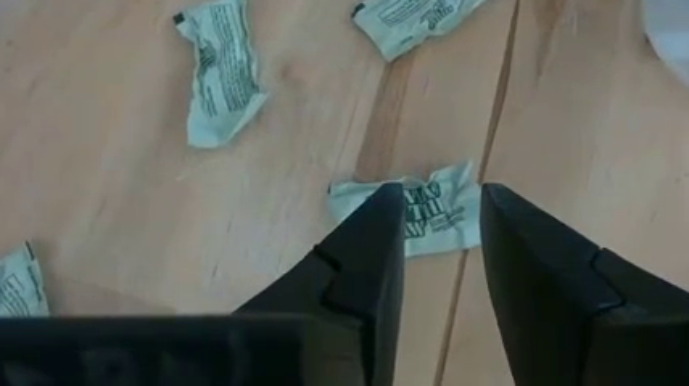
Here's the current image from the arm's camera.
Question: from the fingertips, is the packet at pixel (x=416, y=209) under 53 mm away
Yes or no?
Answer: No.

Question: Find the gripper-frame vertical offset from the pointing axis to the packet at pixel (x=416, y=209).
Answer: Down 35 mm.

